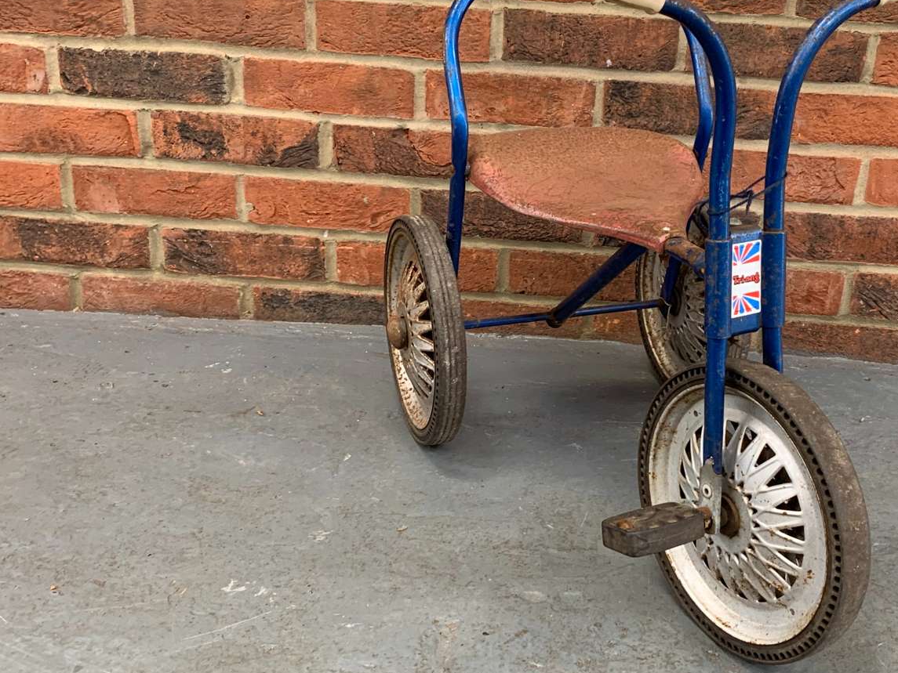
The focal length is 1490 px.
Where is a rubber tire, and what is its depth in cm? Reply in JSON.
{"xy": [828, 490], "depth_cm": 120.0}
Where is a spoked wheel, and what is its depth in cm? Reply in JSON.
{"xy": [764, 515], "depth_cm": 126.5}
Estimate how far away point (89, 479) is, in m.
1.50
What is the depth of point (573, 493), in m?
1.53
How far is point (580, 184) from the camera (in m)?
1.51
